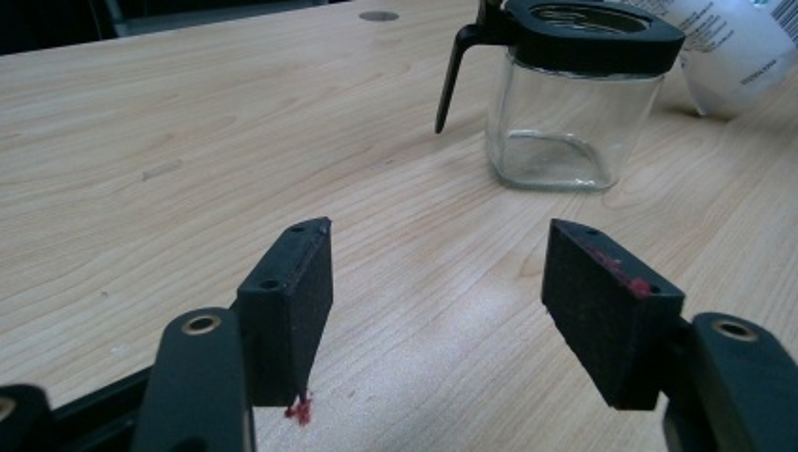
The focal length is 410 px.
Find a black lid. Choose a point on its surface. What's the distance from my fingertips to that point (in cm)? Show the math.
Where the fingertips would meet: at (434, 253), depth ≈ 11.4 cm
Black lid: at (597, 38), depth ≈ 17.2 cm
Ahead = object depth - fingertip depth = 17.2 - 11.4 = 5.8 cm
Right of the fingertips ≈ 7.4 cm
Down from the fingertips ≈ -8.7 cm
Distance = √(ahead² + right² + down²) = √(5.8² + 7.4² + (-8.7)²) = 12.8 cm
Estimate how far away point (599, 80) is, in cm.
18.5
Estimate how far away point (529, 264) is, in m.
0.184
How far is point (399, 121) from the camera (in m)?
0.287
